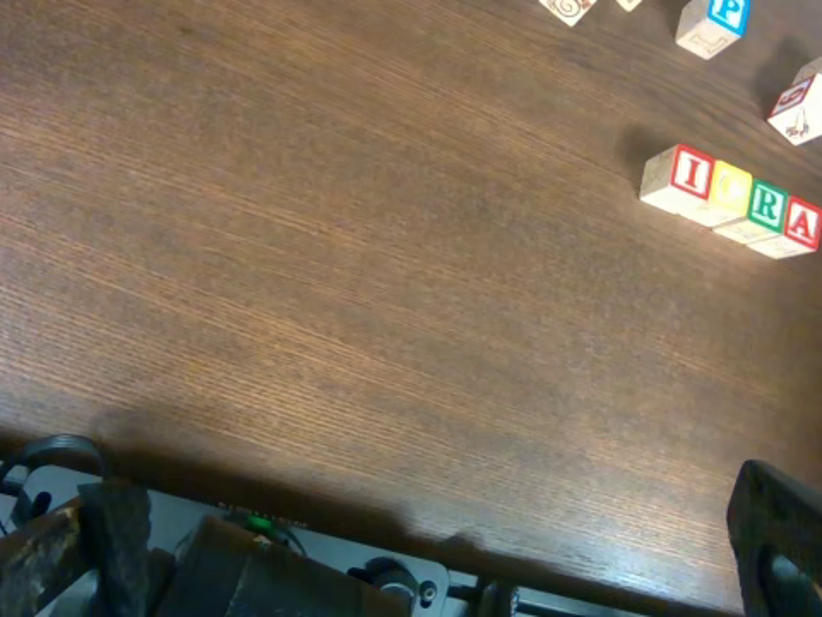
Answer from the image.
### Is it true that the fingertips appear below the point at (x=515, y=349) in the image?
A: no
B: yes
B

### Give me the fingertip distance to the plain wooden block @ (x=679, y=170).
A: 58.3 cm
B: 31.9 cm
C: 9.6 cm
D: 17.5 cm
B

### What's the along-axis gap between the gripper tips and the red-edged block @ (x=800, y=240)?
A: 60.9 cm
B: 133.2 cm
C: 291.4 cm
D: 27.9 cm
D

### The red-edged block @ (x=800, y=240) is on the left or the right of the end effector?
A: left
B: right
B

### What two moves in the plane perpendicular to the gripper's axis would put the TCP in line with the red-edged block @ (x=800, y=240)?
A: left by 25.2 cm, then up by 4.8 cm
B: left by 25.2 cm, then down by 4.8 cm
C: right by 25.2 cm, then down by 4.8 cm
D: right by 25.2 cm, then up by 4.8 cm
C

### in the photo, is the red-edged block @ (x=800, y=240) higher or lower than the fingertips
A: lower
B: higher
B

